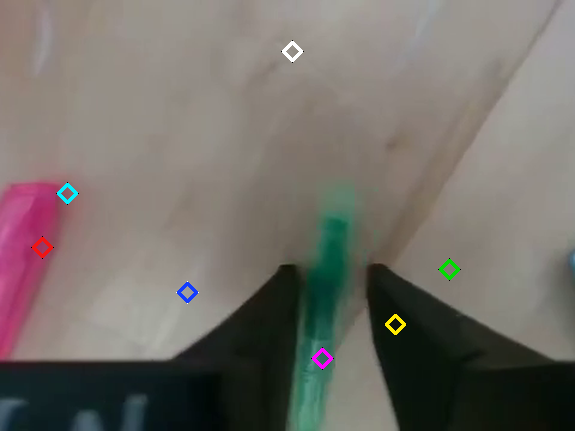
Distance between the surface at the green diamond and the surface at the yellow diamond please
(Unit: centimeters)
approx. 2.8 cm
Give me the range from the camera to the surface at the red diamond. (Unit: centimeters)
approx. 9.4 cm
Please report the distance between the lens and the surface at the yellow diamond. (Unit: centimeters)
approx. 8.2 cm
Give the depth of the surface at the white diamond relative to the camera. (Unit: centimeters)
approx. 8.4 cm
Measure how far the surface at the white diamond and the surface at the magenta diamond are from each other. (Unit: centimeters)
approx. 7.8 cm
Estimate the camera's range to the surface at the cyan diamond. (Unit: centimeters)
approx. 9.2 cm
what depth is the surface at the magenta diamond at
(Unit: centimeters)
approx. 10.5 cm
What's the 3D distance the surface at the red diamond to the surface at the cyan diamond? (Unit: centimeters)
approx. 1.5 cm
